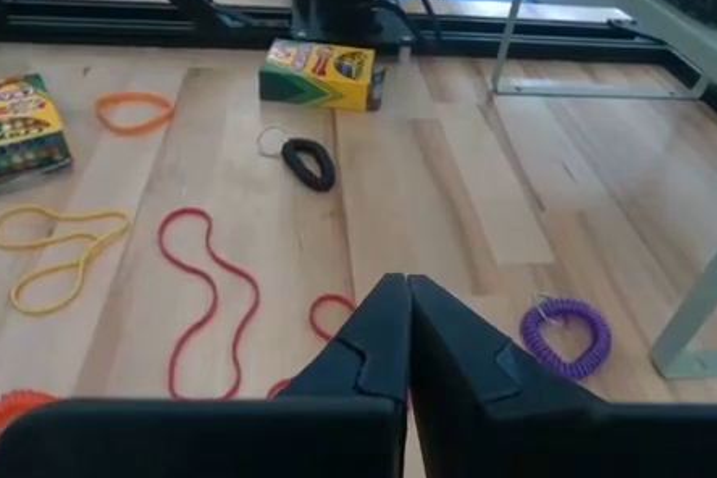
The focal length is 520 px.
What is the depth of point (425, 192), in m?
0.385
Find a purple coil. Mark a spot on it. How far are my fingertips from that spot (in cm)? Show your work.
Where the fingertips would meet: pixel (414, 296), depth ~ 10.9 cm
Purple coil: pixel (556, 307), depth ~ 30.2 cm
Forward = object depth - fingertip depth = 30.2 - 10.9 = 19.3 cm
Right of the fingertips ~ 10.1 cm
Down from the fingertips ~ 4.0 cm
Straight-line distance = sqrt(forward**2 + right**2 + down**2) = sqrt(19.3**2 + 10.1**2 + 4.0**2) = 22.1 cm
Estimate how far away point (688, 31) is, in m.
0.257
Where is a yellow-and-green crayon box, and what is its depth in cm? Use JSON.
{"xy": [315, 75], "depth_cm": 45.6}
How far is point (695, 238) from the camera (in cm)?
37.2
